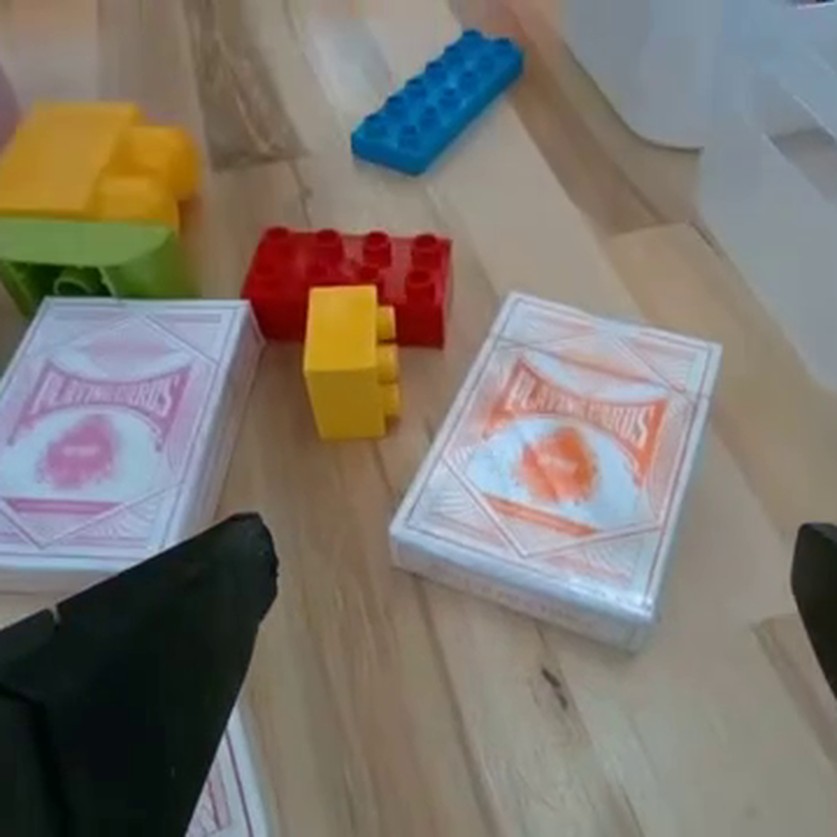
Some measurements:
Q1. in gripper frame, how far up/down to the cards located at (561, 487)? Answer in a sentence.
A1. It's 2.7 centimeters down.

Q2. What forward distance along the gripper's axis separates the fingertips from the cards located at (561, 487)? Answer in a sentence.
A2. I'd say 7.8 centimeters.

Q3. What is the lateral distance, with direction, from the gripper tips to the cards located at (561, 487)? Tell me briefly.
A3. Roughly 1.4 centimeters right.

